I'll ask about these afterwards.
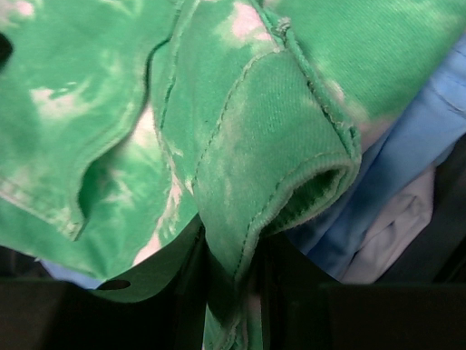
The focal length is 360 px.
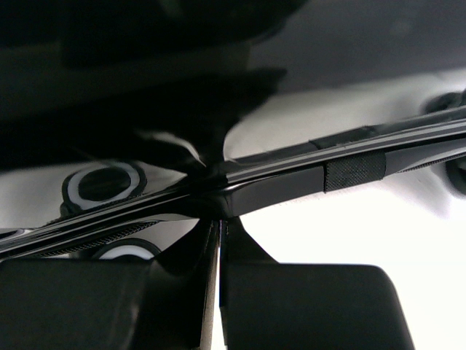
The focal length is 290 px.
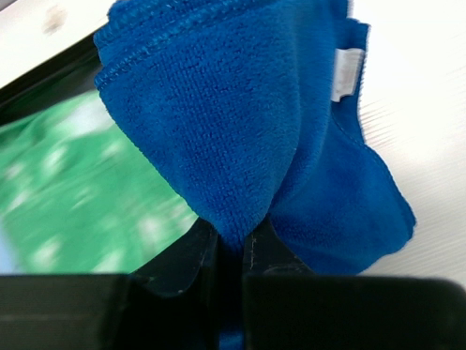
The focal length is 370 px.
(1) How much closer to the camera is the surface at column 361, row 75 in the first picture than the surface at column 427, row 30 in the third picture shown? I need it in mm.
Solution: 234
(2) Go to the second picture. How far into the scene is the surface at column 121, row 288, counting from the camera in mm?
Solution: 32
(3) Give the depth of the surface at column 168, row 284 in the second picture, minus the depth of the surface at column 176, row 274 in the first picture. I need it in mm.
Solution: -40
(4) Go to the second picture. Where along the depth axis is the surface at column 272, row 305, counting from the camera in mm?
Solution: 31
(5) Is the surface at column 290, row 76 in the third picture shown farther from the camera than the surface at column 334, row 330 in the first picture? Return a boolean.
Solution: True
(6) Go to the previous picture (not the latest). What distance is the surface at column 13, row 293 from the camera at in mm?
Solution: 32
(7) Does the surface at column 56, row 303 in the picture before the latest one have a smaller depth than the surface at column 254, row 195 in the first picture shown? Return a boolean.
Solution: True
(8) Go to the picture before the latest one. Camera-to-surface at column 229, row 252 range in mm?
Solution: 84
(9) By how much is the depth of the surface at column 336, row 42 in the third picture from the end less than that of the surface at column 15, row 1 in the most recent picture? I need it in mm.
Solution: 368
